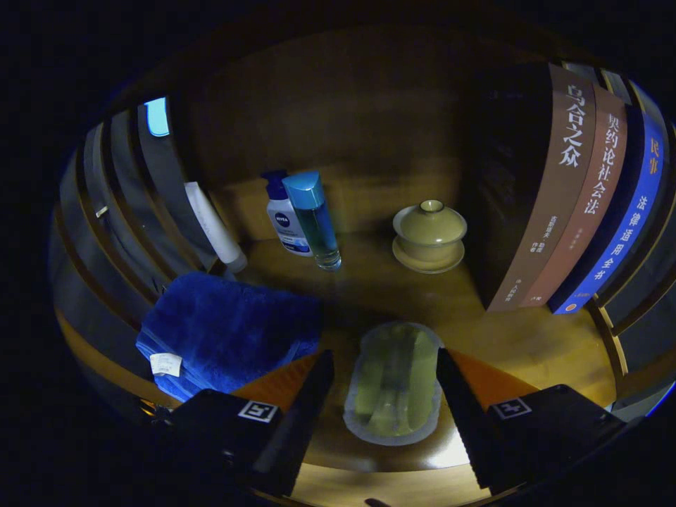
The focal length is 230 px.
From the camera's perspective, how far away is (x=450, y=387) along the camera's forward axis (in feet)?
0.31

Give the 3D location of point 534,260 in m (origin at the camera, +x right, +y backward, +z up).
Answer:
(0.152, -0.133, -0.005)

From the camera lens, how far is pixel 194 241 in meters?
0.29

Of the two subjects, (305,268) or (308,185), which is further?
(305,268)

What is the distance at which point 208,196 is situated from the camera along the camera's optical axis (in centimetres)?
33.2

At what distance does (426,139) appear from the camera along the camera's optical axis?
222 mm

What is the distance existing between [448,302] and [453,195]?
0.16 metres

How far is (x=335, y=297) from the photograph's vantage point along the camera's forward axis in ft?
0.84

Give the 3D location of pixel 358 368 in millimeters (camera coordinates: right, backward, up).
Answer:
(13, -173, -112)

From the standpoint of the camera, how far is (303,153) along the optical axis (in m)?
0.26

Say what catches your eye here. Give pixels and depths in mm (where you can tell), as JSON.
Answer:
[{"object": "blue cap", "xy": [305, 191], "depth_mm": 207}, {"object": "blue label", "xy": [285, 215], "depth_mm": 272}, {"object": "white tag", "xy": [166, 365]}, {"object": "upright books", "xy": [581, 204]}, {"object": "pale yellow-green filling", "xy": [394, 384]}, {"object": "brown wooden table", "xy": [535, 338], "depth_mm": 149}]

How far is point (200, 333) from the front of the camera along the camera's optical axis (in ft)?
0.57

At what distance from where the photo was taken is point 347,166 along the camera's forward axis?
26.8 centimetres

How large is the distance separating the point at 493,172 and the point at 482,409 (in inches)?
8.24

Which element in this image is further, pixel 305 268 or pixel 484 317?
pixel 305 268

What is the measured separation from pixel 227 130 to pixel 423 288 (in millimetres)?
347

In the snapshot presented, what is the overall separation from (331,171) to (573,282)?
309 millimetres

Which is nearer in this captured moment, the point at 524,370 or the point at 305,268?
the point at 524,370
